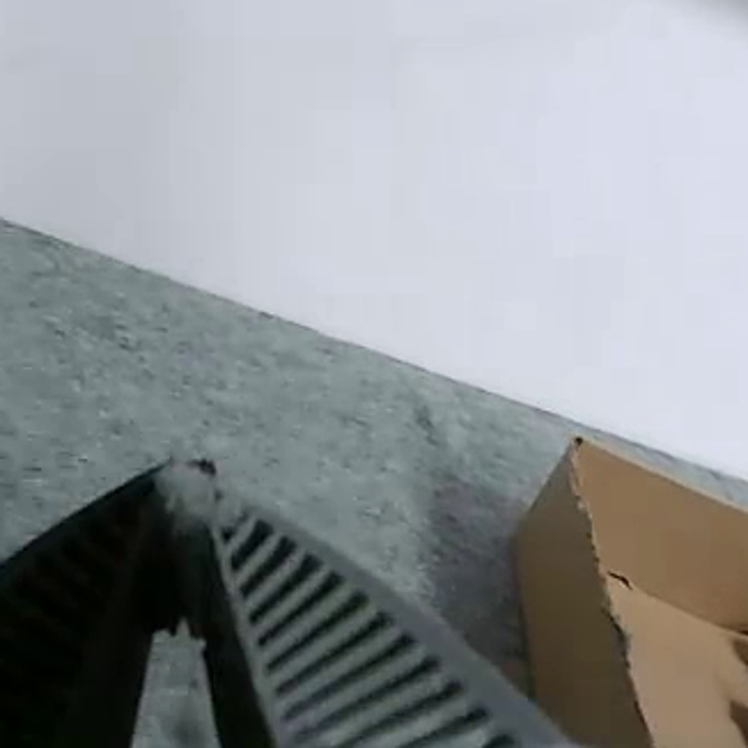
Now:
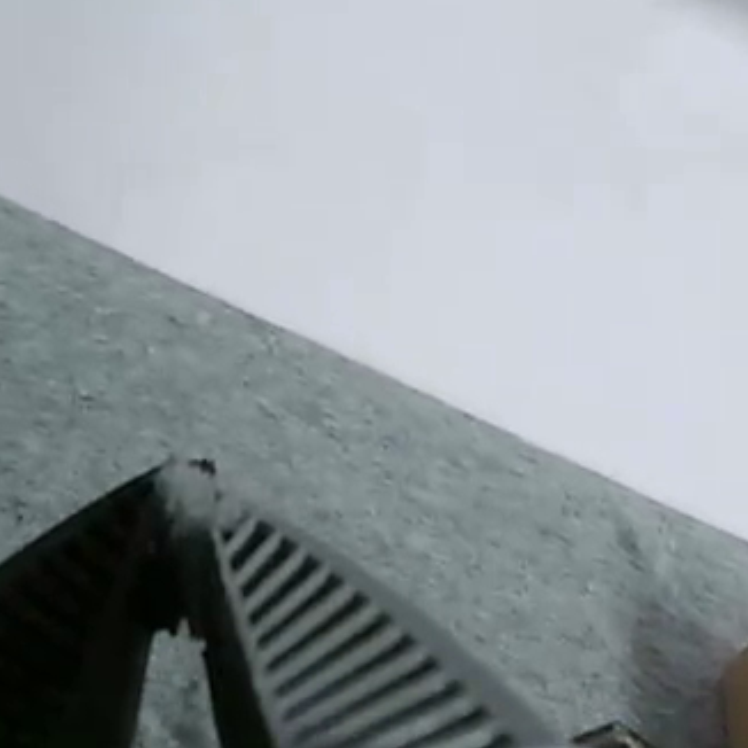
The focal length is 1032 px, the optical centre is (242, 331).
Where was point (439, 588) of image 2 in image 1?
[239, 485]
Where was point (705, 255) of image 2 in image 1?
[474, 136]
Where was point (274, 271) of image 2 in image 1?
[55, 186]
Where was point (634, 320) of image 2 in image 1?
[414, 205]
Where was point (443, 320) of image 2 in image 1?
[233, 221]
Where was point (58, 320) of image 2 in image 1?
out of view
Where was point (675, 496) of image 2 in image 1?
[467, 372]
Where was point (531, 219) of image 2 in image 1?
[307, 111]
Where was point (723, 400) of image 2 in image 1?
[503, 275]
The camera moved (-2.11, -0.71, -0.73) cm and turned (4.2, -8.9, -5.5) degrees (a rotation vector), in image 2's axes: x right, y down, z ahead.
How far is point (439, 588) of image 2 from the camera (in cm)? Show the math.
In image 1: (239, 485)
Lens distortion: small
With the camera's turn undone = (239, 485) rotated by (-4.2, 8.9, 5.5) degrees = (383, 572)
Disparity in x = 383 - 439 = -56 px
Pixels from centre = 383 - 242 = 141 px
Depth = (focal length * move right - pixels from centre * move ahead) / disparity = (1032 * (-2.11) - 141 * (-0.73)) / (-56) = (-2177.52 - (-102.93)) / (-56) = -2074.59 / (-56) = 37.0 cm
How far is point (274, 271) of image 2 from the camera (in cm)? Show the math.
In image 1: (55, 186)
Lens distortion: small
With the camera's turn undone = (55, 186) rotated by (-4.2, 8.9, 5.5) degrees = (229, 255)
Disparity in x = 229 - 274 = -45 px
Pixels from centre = 229 - 242 = -13 px
Depth = (focal length * move right - pixels from centre * move ahead) / disparity = (1032 * (-2.11) - (-13) * (-0.73)) / (-45) = (-2177.52 - 9.49) / (-45) = -2187.01 / (-45) = 48.6 cm
